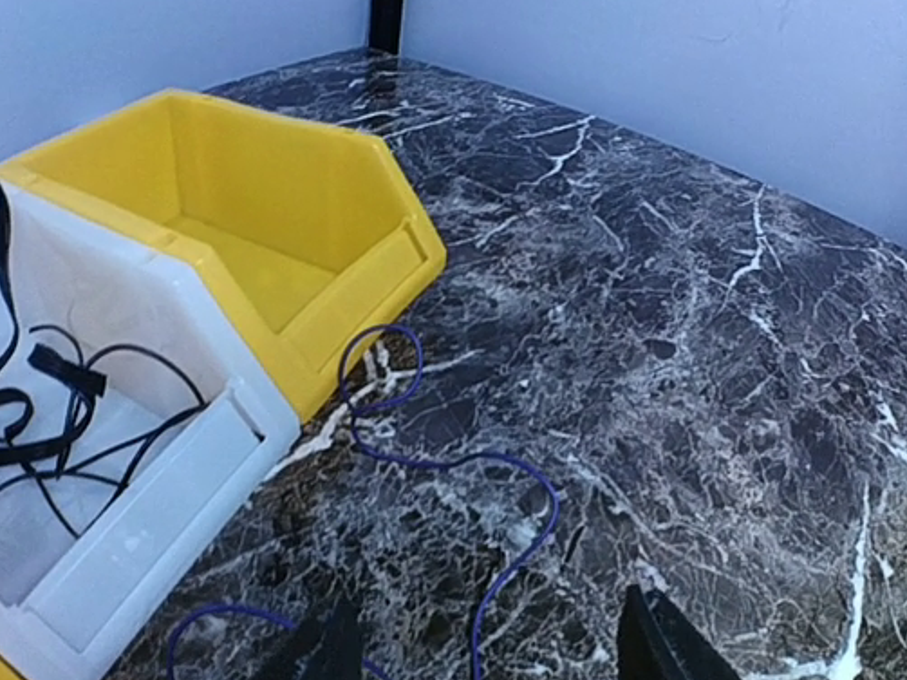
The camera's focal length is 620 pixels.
Homework: in the wrist camera image, how far above or below the gripper axis is the yellow bin located at (x=297, y=217)?
Answer:
0.1 cm up
What's the camera depth reading for the yellow bin located at (x=297, y=217)?
[1] 19.7 cm [2] 30.3 cm
Answer:
[2]
Give me the side offset to the yellow bin located at (x=297, y=217), measured from the fingertips.
[1] 9.4 cm to the right [2] 9.4 cm to the left
Answer:
[2]
